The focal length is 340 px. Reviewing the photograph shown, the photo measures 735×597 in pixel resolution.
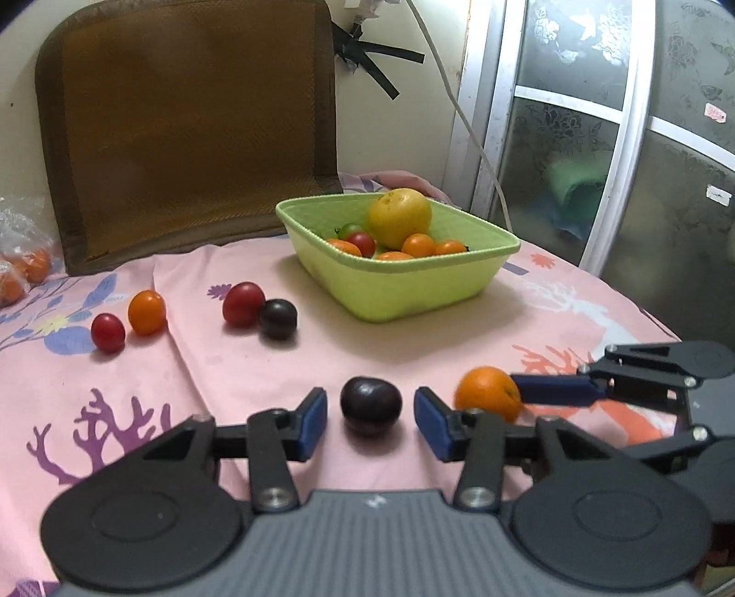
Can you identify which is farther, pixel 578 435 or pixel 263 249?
pixel 263 249

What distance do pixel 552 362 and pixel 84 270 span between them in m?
0.44

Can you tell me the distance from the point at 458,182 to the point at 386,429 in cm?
57.8

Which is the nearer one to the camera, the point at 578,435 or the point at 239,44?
the point at 578,435

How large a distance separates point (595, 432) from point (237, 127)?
451mm

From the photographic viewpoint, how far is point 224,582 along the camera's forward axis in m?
0.04

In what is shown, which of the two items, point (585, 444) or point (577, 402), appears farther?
point (577, 402)

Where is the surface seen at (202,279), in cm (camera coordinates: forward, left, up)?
(25.8, 14.4, 3.0)

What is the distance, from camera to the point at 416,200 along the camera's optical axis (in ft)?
1.02

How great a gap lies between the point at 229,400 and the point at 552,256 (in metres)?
0.40

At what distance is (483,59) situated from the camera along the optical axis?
0.46 meters

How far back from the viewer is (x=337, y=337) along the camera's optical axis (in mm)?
214

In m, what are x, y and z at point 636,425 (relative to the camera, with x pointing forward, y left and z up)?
(0.173, -0.176, -0.074)

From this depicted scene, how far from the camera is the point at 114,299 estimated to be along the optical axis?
0.22 metres

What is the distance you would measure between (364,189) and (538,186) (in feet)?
1.03

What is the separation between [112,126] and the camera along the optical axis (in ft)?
0.81

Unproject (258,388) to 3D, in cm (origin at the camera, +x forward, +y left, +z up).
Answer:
(17.0, 6.1, -3.8)

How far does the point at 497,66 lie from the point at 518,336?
1.809 ft

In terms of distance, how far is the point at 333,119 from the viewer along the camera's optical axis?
1.344 ft

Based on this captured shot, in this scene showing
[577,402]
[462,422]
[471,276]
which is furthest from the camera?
[471,276]

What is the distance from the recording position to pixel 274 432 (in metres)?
0.09

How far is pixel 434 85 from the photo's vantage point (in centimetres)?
49.3

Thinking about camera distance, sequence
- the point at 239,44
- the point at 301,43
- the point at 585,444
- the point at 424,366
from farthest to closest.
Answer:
the point at 301,43, the point at 239,44, the point at 424,366, the point at 585,444
